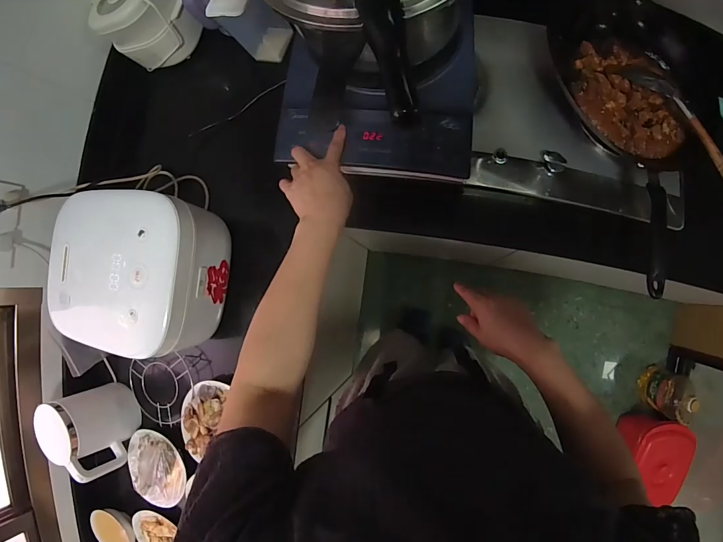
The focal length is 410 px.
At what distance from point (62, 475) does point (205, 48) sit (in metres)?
1.13

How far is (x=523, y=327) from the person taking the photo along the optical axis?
18.28 inches

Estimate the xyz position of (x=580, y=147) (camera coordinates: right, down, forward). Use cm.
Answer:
(43.6, -25.2, 69.8)

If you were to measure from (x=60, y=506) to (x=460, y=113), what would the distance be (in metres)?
1.25

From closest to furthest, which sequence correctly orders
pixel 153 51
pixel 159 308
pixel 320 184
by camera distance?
pixel 320 184
pixel 159 308
pixel 153 51

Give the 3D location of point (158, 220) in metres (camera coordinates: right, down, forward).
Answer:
(-0.312, -0.084, 0.576)

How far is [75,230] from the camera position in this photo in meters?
0.61

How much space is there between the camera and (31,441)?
65.1 centimetres

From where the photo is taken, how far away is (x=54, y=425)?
592 millimetres

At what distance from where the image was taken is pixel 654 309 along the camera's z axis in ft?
4.74

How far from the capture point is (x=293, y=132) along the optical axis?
62.6cm

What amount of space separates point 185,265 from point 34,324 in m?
0.48

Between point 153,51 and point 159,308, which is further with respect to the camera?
point 153,51

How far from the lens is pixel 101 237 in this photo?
59.6cm

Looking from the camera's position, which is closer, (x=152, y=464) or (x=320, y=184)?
(x=320, y=184)

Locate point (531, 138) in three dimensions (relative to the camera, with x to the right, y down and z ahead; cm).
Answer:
(32.4, -25.4, 69.8)

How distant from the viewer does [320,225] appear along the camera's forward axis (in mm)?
499

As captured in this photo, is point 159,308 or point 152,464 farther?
point 152,464

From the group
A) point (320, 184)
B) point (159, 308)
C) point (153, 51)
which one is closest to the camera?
point (320, 184)

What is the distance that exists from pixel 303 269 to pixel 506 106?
20.23 inches

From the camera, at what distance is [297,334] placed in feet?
1.48

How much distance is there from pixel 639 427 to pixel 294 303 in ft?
4.97

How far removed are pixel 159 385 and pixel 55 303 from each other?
0.29 meters
